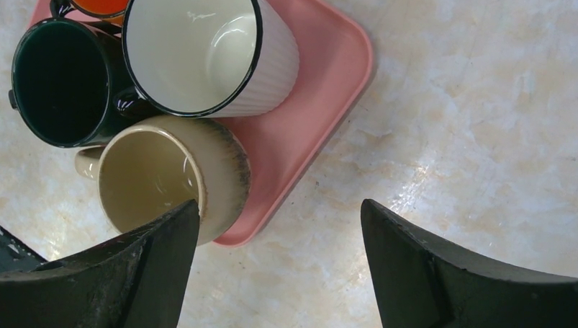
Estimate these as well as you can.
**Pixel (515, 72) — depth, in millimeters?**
217

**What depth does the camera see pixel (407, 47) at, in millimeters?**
233

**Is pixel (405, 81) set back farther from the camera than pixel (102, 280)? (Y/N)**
Y.

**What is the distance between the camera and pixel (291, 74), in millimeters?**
240

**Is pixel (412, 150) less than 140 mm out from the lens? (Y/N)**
N.

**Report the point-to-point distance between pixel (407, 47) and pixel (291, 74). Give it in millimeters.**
89

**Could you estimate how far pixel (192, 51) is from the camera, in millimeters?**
243

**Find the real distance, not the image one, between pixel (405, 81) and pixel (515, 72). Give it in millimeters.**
73

